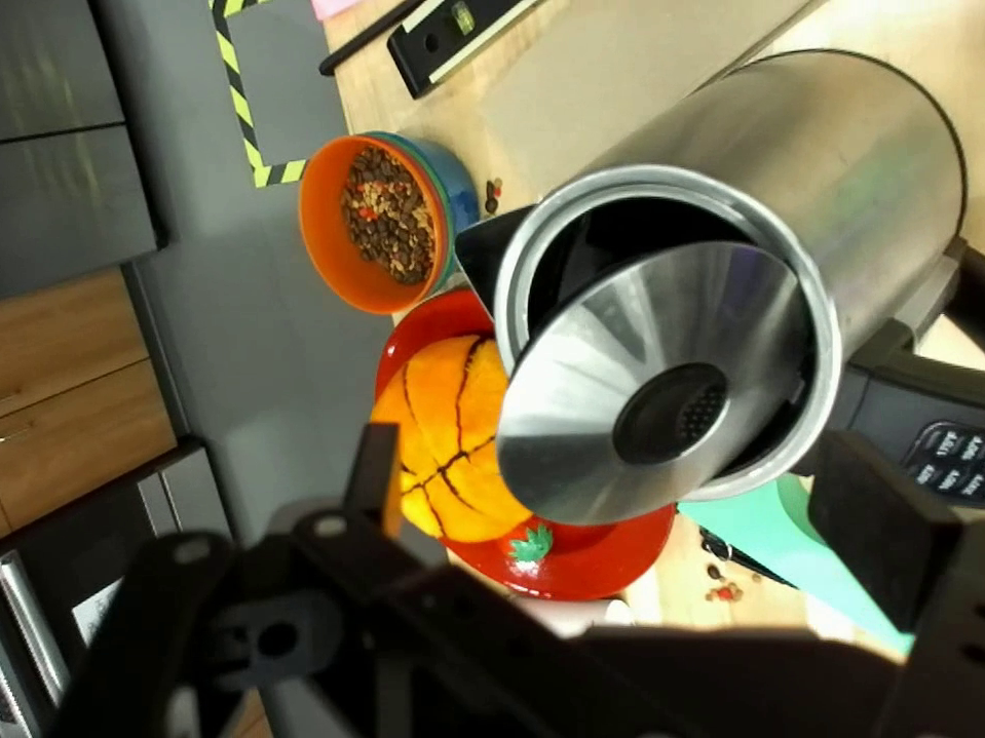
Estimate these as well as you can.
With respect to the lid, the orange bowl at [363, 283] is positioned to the left in the frame.
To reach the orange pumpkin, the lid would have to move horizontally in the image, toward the left.
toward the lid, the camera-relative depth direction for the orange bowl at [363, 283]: closer
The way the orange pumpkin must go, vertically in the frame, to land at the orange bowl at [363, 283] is up.
